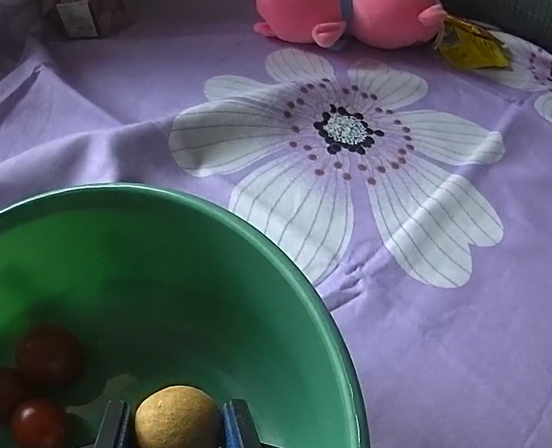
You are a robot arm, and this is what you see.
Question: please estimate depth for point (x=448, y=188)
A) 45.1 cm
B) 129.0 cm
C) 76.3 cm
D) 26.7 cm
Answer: D) 26.7 cm

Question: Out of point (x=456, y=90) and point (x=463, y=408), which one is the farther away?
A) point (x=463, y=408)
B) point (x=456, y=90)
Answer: B) point (x=456, y=90)

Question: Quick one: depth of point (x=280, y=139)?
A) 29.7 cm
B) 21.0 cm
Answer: A) 29.7 cm

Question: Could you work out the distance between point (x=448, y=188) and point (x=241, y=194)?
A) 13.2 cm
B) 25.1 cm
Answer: A) 13.2 cm

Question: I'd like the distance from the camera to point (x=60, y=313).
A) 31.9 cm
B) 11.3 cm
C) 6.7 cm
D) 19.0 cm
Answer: D) 19.0 cm

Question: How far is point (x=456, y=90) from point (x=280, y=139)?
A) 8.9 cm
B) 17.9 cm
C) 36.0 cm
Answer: B) 17.9 cm

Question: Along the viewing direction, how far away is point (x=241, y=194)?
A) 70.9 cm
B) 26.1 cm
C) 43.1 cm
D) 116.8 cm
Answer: B) 26.1 cm

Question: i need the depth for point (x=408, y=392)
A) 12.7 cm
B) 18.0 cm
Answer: B) 18.0 cm

